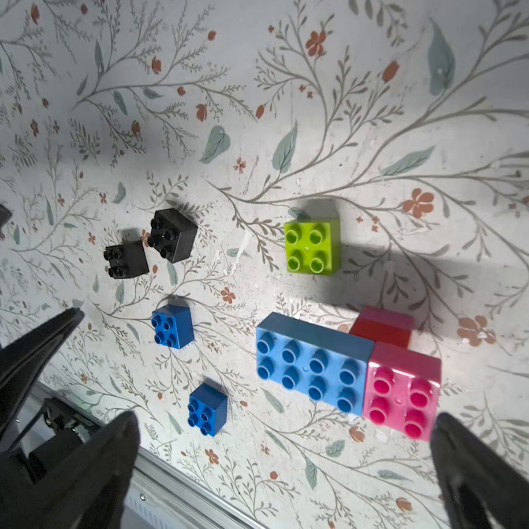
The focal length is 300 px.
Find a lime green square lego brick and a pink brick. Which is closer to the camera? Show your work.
Lime green square lego brick: pixel (313, 236), depth ~ 18.2 cm
Pink brick: pixel (404, 373), depth ~ 13.5 cm
Compare the depths: 13.5 < 18.2
Answer: pink brick
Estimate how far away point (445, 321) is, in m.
0.177
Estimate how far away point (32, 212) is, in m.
0.382
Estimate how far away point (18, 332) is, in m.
0.504
